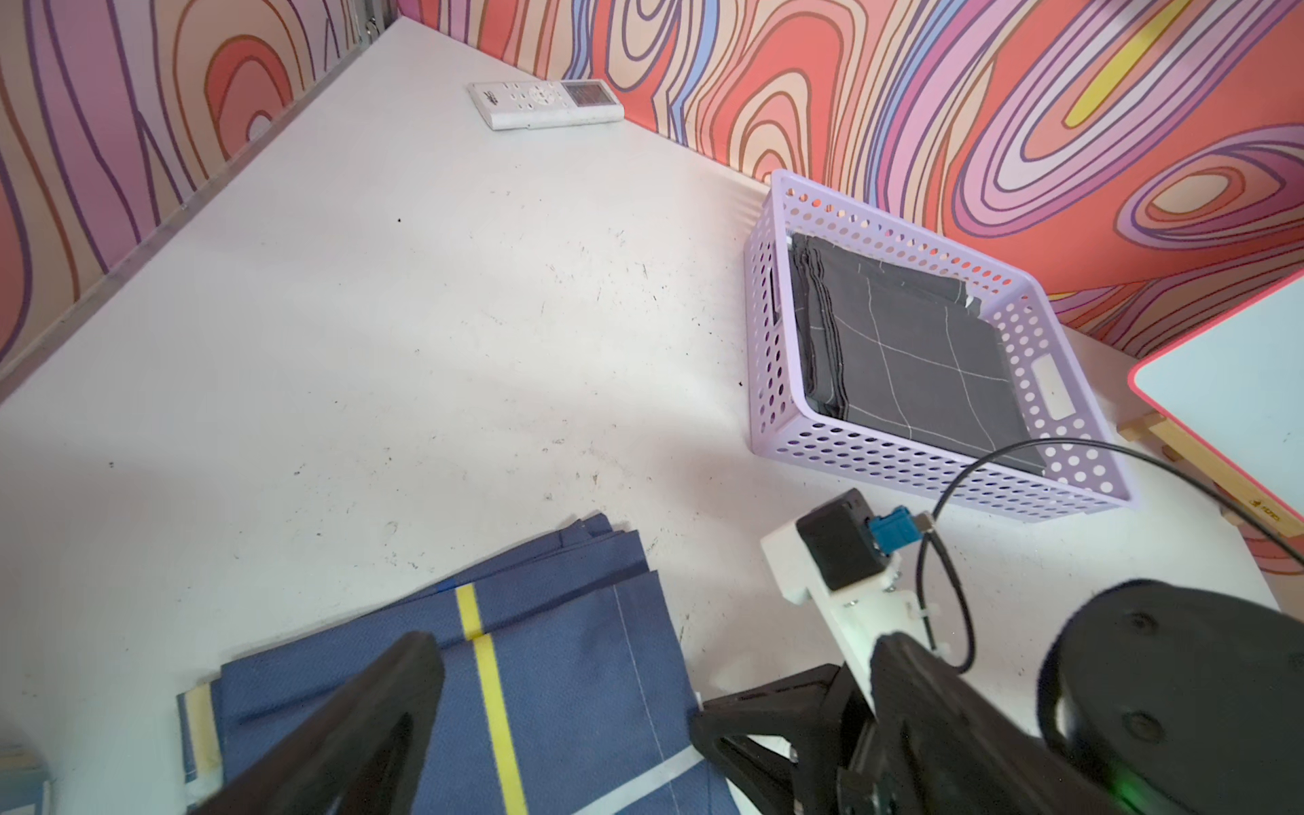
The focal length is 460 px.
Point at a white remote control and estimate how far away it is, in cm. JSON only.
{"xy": [536, 103], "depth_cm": 46.2}
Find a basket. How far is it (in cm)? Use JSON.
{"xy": [799, 437], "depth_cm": 33.2}
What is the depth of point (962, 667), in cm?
32.9
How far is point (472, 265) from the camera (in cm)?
36.6
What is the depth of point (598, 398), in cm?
34.8
